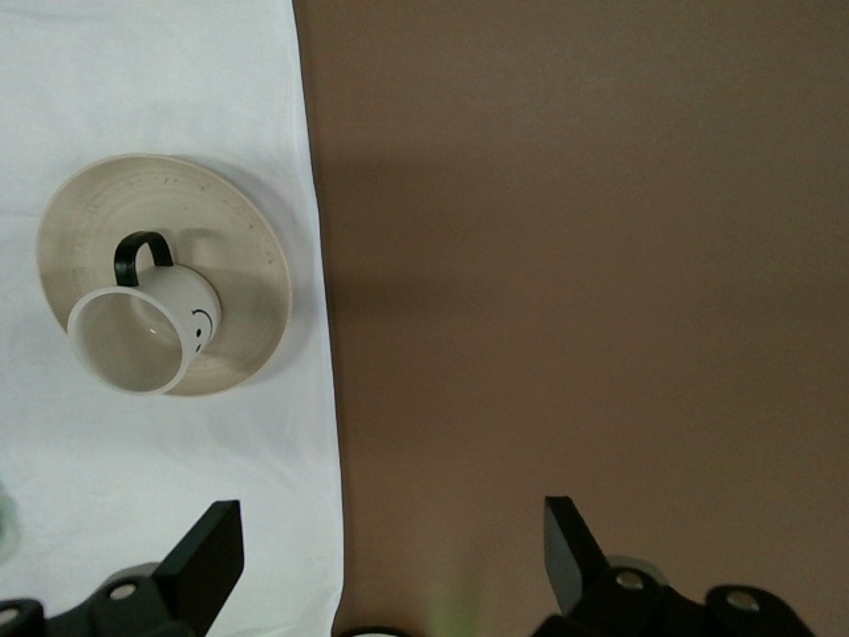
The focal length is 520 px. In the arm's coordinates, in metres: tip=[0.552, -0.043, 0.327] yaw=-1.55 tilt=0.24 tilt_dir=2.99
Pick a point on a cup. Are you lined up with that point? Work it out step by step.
Cup: pixel (137, 332)
Spot straight below the gripper: (427, 261)
Offset right in the picture ≈ -0.277 m
Offset up in the picture ≈ -0.064 m
Picture right, in the arm's axes = (cos(yaw), sin(yaw)) = (cos(-1.55), sin(-1.55)) = (0.021, -1.000)
Picture up, in the arm's axes = (-sin(yaw), cos(yaw)) = (1.000, 0.021)
Move = offset right × picture right + offset up × picture up = -0.277 × (0.021, -1.000) + (-0.064) × (1.000, 0.021) = (-0.070, 0.276) m
New position = tip + move = (0.552, -0.043) + (-0.070, 0.276) = (0.482, 0.233) m
Distance to move = √((-0.070)² + 0.276²) = 0.285 m
Lined up (within 0.02 m)? 0.285 ≥ 0.02, so no
